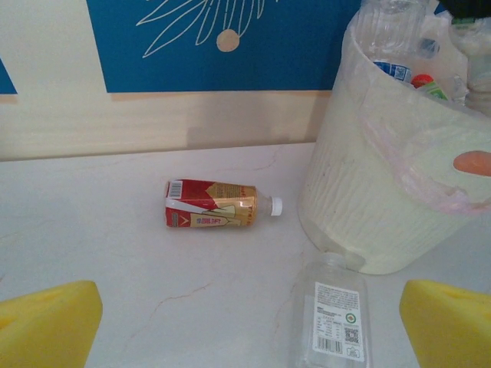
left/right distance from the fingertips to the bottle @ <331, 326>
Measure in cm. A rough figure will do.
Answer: 10 centimetres right
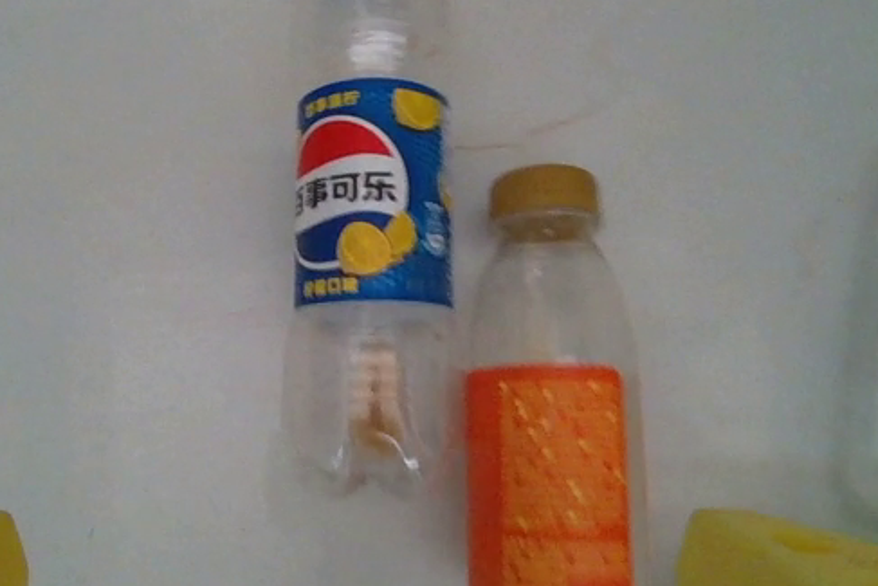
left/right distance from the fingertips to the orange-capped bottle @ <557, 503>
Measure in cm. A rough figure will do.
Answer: 6 centimetres right
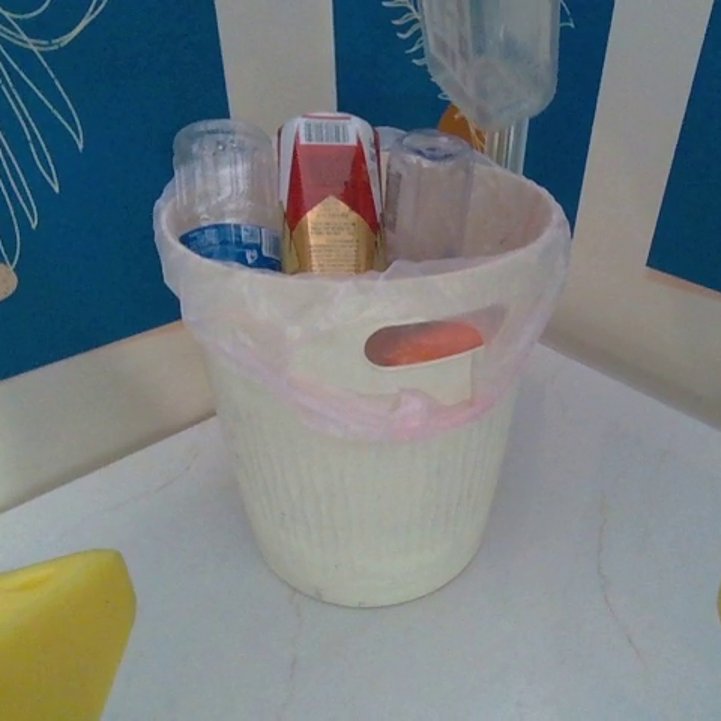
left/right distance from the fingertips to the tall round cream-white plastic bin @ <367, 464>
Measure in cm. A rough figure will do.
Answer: 3 centimetres left
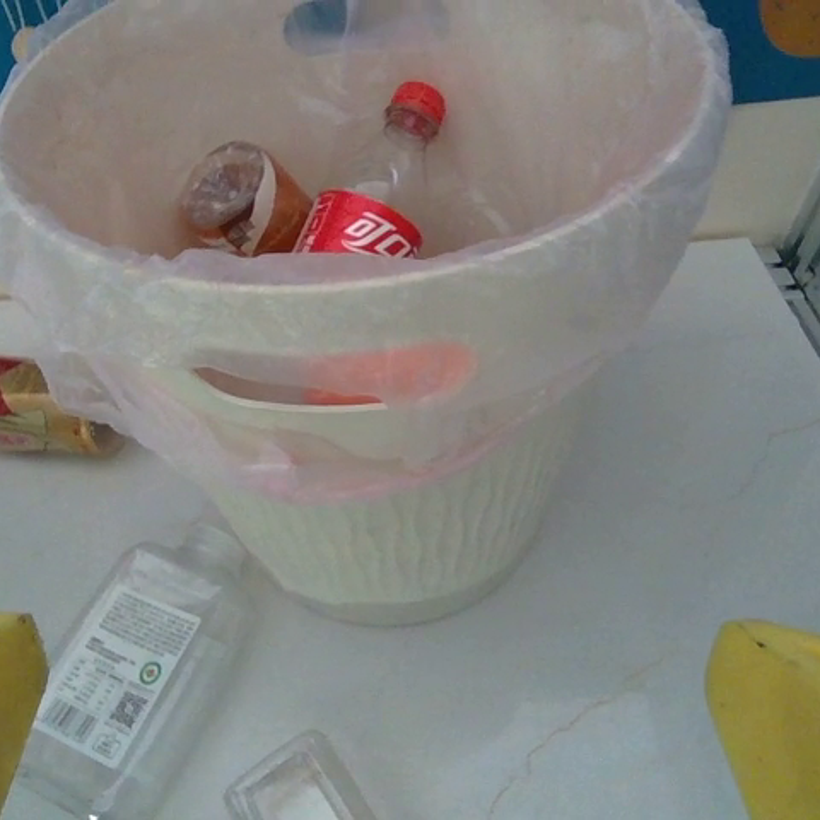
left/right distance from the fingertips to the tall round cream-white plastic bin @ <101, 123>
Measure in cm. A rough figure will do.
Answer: 12 centimetres left
